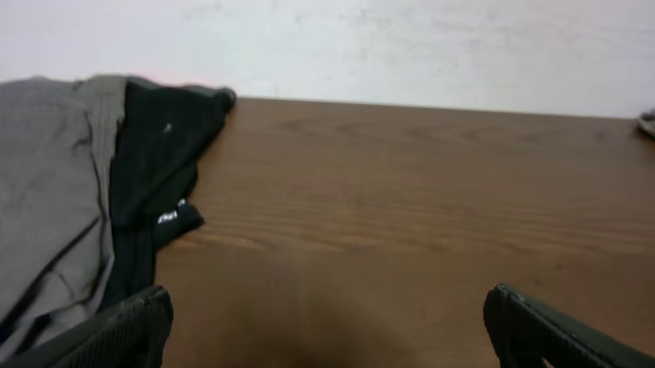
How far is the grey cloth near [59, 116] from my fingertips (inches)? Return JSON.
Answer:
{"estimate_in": 16.7}
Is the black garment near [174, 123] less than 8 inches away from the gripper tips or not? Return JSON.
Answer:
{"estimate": false}
